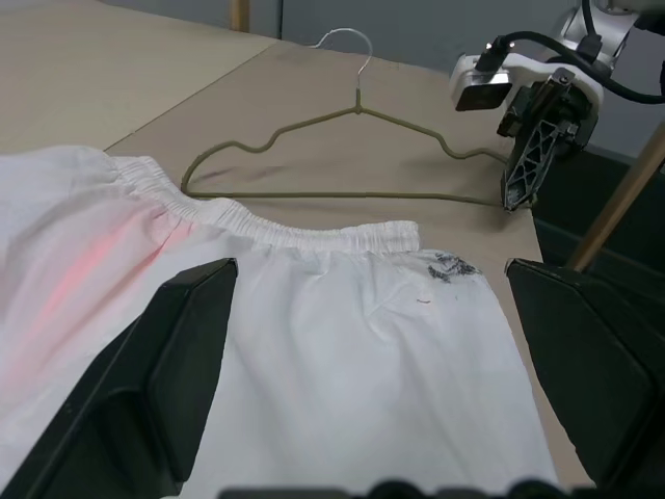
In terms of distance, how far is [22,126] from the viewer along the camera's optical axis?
0.372 metres

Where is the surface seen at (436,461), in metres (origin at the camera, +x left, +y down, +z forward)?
(-0.045, 0.093, 0.176)

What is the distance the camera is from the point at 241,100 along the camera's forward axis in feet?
1.563

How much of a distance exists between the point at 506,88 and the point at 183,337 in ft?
1.080

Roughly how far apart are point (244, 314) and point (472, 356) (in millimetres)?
126

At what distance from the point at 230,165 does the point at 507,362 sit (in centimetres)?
26.7

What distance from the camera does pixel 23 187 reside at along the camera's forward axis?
25.5 centimetres

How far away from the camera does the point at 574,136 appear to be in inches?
12.27

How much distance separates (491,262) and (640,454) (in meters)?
0.246

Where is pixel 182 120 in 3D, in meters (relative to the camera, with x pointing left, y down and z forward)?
(0.156, -0.132, 0.419)

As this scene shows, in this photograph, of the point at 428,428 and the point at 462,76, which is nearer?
the point at 428,428

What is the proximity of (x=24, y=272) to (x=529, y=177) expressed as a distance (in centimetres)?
33.7

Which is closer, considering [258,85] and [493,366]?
[493,366]

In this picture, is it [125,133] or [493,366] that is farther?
[125,133]

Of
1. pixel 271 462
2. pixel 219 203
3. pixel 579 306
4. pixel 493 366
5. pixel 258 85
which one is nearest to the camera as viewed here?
pixel 579 306

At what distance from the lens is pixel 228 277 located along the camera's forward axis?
0.099 meters

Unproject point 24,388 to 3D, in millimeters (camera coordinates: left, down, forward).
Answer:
(133, 61, 173)

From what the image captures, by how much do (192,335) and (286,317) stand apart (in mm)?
150

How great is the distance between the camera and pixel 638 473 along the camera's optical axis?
63 mm

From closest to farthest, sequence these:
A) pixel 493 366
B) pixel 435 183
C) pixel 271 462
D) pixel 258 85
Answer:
1. pixel 271 462
2. pixel 493 366
3. pixel 435 183
4. pixel 258 85

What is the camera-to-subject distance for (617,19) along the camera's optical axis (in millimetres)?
321

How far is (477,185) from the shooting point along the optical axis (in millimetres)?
381

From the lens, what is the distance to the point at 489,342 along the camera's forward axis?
234mm
